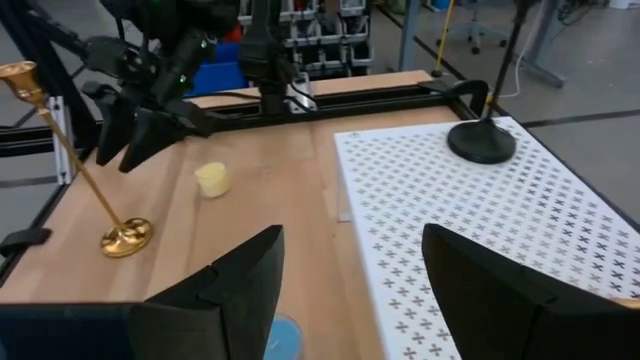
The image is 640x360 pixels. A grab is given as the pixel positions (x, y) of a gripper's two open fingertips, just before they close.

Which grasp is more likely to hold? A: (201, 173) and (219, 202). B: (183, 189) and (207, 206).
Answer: A

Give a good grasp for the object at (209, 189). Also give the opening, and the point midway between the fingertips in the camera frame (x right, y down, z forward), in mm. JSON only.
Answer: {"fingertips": [[194, 191], [235, 178]], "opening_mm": 66, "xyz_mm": [-169, 4, 518]}

